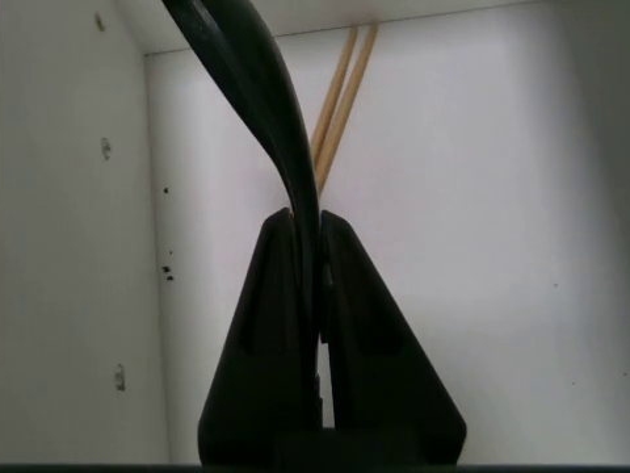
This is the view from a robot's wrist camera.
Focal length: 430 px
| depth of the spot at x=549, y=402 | 0.22 metres. |
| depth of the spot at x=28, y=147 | 0.13 metres. |
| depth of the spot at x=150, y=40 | 0.24 metres. |
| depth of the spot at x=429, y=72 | 0.25 metres. |
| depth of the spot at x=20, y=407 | 0.11 metres. |
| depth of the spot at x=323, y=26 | 0.25 metres. |
